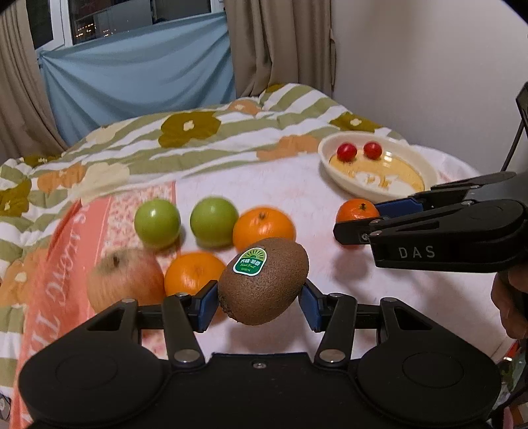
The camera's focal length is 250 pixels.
What is the position of the kiwi in m, measured from the camera along the axes x right, y down, z forward? (-0.004, 0.036, 0.124)
